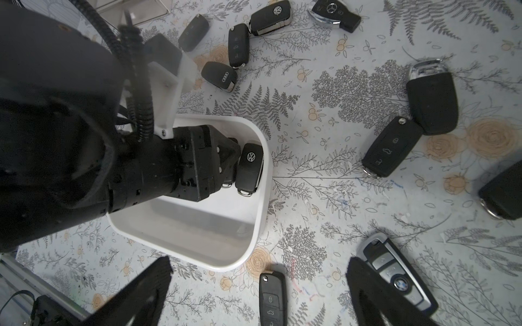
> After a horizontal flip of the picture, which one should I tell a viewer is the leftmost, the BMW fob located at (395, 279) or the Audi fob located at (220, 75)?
the BMW fob
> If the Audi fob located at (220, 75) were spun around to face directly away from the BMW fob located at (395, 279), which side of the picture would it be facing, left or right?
left
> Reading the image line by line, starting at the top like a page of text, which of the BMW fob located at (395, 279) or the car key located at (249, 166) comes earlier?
the car key
